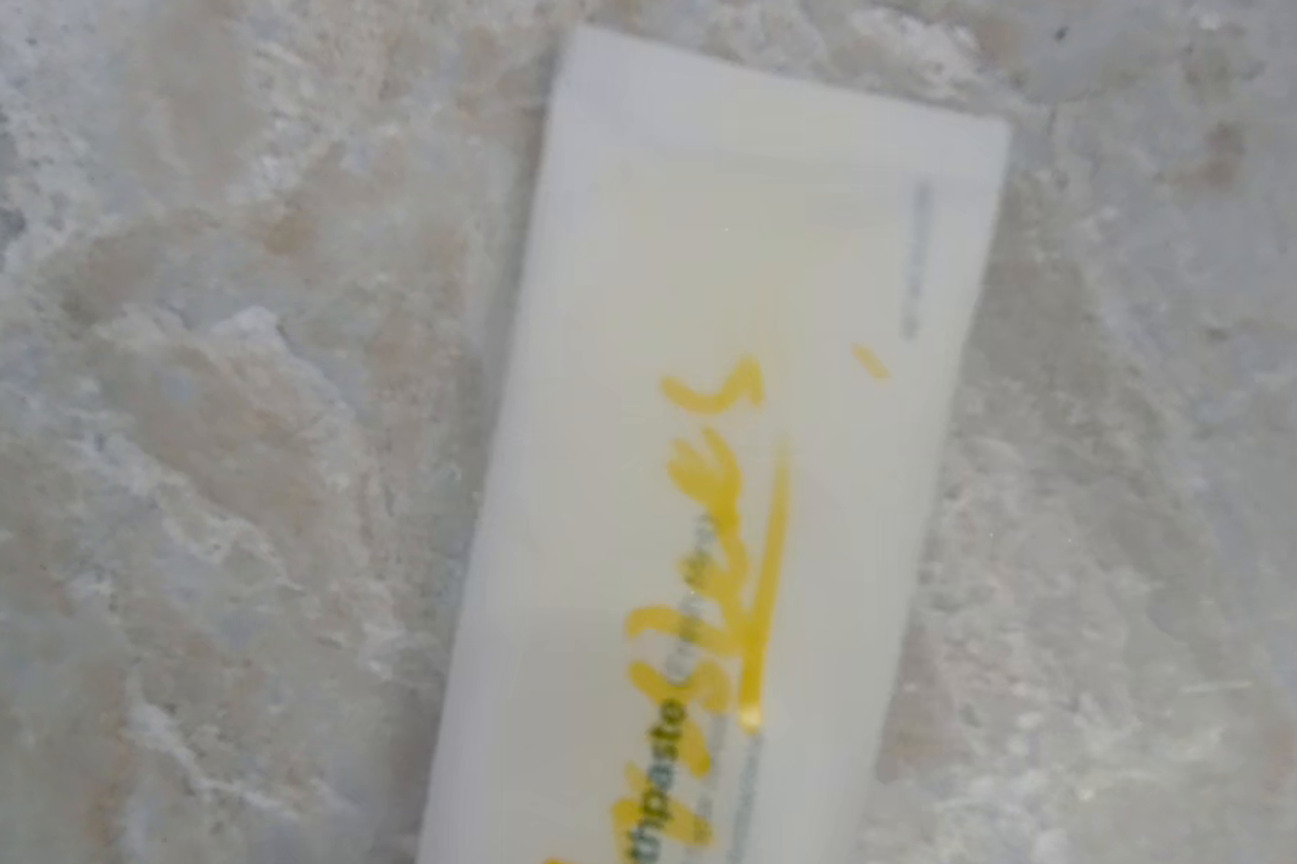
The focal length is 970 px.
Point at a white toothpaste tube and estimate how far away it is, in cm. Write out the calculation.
Position in the image: (762, 229)
Edge pixels: (445, 717), (865, 792)
Apparent size = sqrt((865 - 445)^2 + (792 - 717)^2) = 427 px
Physical size: about 4.1 cm
Depth = focal length * physical size / apparent size = 970 * 4.1 / 427 = 9.3 cm
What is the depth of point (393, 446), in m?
0.104
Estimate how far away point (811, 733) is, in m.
0.093
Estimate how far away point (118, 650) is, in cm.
10.2
